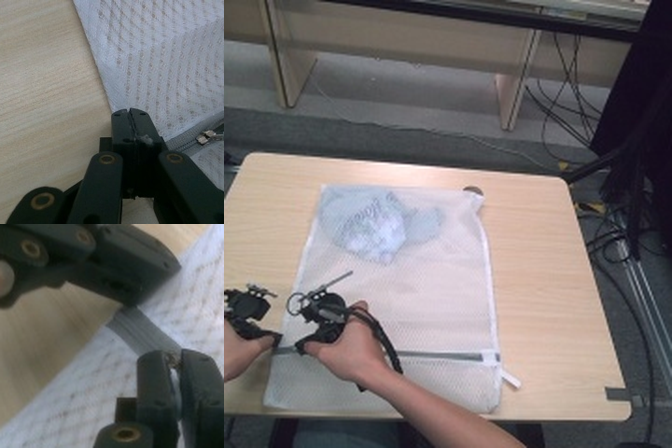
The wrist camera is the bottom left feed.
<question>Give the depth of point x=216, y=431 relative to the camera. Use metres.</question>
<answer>Around 0.07 metres.</answer>
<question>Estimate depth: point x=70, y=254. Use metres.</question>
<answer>0.10 metres or so.</answer>
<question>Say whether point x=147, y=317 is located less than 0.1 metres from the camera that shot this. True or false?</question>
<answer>false</answer>
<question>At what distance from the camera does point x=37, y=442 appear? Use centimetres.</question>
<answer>Around 15 centimetres.</answer>
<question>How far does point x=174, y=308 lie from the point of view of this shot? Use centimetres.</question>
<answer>Looks like 14 centimetres.</answer>
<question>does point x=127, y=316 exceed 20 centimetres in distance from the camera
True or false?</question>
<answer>false</answer>
